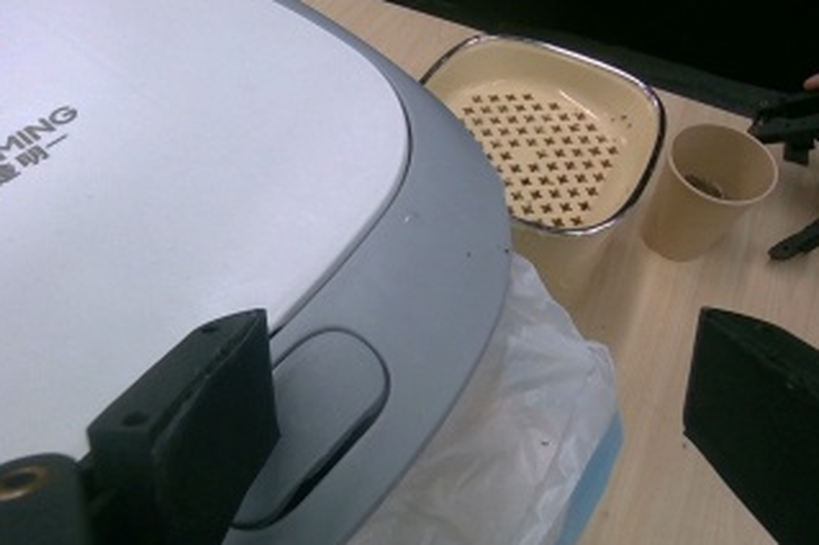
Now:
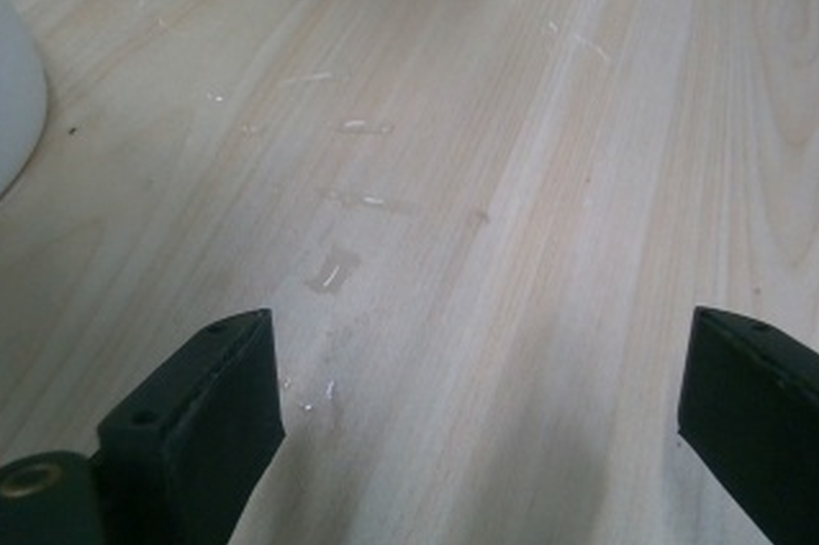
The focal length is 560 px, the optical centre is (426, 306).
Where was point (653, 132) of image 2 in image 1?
[686, 468]
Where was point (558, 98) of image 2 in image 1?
[642, 445]
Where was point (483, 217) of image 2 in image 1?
[607, 514]
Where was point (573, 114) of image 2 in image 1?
[649, 455]
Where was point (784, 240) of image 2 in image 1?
[741, 534]
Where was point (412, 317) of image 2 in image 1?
out of view
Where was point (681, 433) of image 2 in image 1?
on the gripper
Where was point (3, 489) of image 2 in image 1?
on the gripper
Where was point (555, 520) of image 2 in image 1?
out of view
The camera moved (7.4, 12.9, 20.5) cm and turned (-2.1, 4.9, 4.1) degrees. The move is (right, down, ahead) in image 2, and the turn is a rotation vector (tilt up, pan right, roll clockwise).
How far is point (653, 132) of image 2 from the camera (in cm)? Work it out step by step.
Same point in image 1: (686, 468)
Lens distortion: small
Without the rotation = (686, 468) rotated by (2.1, -4.9, -4.1) degrees = (637, 424)
Disparity in y = 424 - 132 = 292 px
Pixels from centre = 424 - 306 = 118 px
Depth = (focal length * move down - pixels from centre * move ahead) / disparity = (560 * 12.9 - 118 * 20.5) / 292 = (7224 - 2419) / 292 = 4805 / 292 = 16.5 cm
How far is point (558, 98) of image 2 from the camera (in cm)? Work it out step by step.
Same point in image 1: (642, 445)
Lens distortion: small
Without the rotation = (642, 445) rotated by (2.1, -4.9, -4.1) degrees = (595, 406)
Disparity in y = 406 - 98 = 308 px
Pixels from centre = 406 - 306 = 100 px
Depth = (focal length * move down - pixels from centre * move ahead) / disparity = (560 * 12.9 - 100 * 20.5) / 308 = (7224 - 2050) / 308 = 5174 / 308 = 16.8 cm
